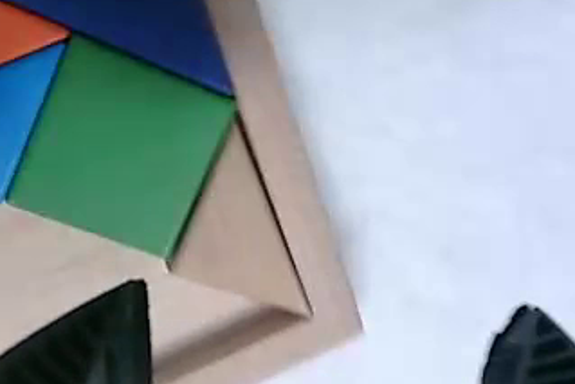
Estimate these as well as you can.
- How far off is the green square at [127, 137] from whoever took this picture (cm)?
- about 15.6 centimetres
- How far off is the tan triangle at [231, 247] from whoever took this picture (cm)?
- about 17.7 centimetres
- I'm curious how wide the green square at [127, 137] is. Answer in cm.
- about 3.4 centimetres
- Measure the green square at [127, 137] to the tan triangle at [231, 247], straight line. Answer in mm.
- about 38 millimetres
